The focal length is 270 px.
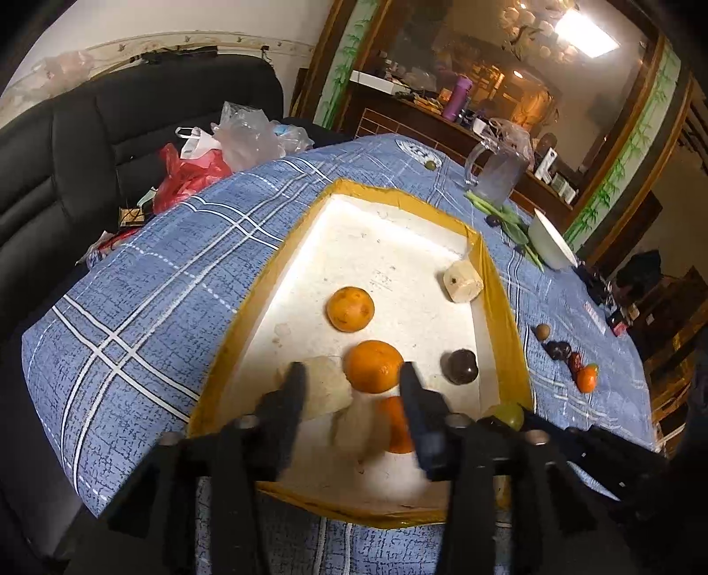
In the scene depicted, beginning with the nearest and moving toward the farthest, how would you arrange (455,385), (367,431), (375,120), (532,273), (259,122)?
(367,431)
(455,385)
(532,273)
(259,122)
(375,120)

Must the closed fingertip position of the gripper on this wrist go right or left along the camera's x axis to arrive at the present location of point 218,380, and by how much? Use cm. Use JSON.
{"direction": "left", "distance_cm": 6.6}

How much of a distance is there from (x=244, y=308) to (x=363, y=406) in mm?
93

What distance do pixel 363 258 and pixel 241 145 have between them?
53.6 centimetres

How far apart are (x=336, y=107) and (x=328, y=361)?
1.487 meters

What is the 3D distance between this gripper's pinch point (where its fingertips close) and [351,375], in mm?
34

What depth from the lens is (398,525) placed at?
0.087 metres

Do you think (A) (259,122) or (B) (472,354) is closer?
(B) (472,354)

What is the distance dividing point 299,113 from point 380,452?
5.409ft

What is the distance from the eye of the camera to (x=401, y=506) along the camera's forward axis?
12.4 cm

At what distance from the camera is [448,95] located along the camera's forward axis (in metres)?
1.011

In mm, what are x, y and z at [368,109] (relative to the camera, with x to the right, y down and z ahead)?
(78, -903, 1074)

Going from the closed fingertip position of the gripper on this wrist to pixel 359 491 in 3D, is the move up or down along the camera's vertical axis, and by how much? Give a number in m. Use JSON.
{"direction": "down", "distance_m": 0.075}

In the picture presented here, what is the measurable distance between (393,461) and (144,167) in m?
0.902

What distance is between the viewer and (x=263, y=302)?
0.561ft

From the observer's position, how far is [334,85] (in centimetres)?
116.9

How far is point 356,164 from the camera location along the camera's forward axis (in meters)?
0.385

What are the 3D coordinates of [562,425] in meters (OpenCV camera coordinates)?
(0.226, 0.137, 0.204)

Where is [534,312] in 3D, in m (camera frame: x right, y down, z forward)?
(0.250, 0.020, 0.313)

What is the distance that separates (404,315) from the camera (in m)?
0.229

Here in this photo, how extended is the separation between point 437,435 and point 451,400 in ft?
0.428

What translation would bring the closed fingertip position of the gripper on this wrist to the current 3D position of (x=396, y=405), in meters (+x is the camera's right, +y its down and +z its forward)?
(0.025, 0.026, 0.015)

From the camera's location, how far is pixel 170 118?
0.590 meters

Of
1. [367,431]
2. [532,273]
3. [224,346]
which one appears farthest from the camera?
[532,273]

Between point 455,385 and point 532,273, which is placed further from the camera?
point 532,273

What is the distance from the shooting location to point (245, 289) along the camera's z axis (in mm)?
187

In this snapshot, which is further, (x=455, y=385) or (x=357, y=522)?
(x=455, y=385)
